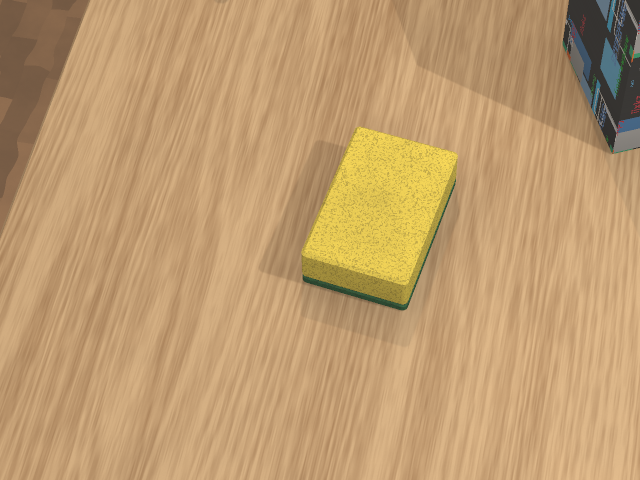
Jaw opening for the sponge @ (379, 218)? Give it in cm. Return JSON.
=> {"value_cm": 7.0}
real length of the sponge @ (379, 218)? Give it in cm. Return JSON.
=> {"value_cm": 10.5}
What depth would a depth sensor at the camera report for the sponge @ (379, 218)? Give it in cm. Return JSON.
=> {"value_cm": 101.4}
